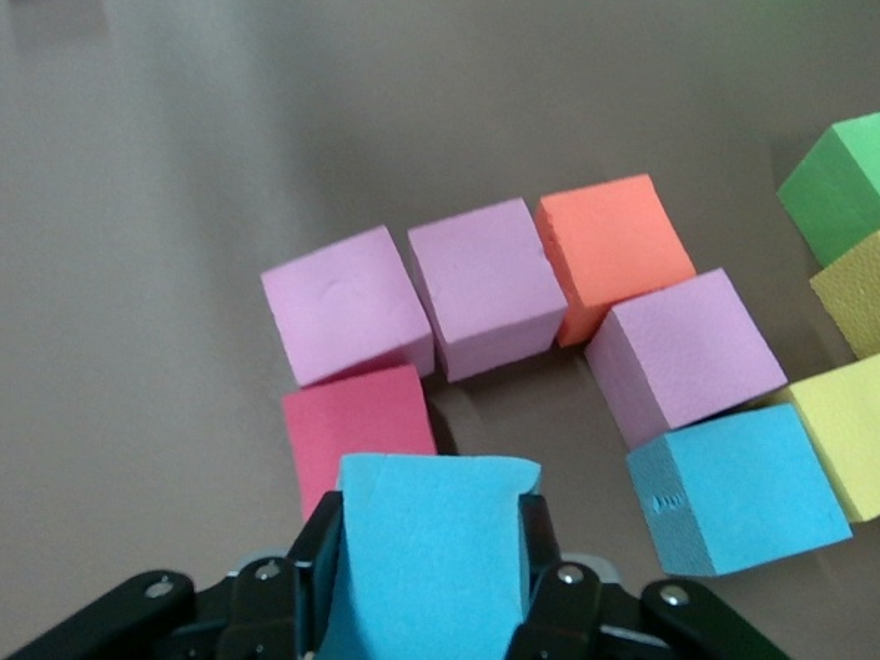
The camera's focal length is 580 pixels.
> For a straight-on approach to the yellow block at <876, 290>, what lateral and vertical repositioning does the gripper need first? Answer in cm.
right: 22.2 cm; up: 6.9 cm
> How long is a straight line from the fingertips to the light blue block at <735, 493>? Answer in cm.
~14.0 cm
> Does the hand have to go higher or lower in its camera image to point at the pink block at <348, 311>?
up
